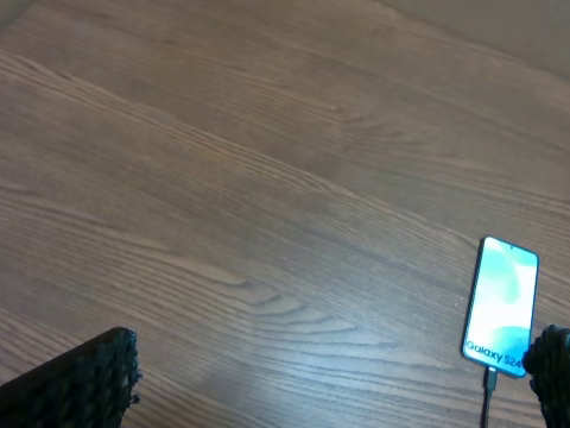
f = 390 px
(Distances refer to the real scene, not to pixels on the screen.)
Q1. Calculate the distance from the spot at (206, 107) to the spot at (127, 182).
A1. Approximately 14.4 cm

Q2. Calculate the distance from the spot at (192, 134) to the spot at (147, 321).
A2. Approximately 23.9 cm

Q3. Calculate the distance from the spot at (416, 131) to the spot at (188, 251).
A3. Approximately 35.2 cm

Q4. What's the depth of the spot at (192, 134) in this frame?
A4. Approximately 51.7 cm

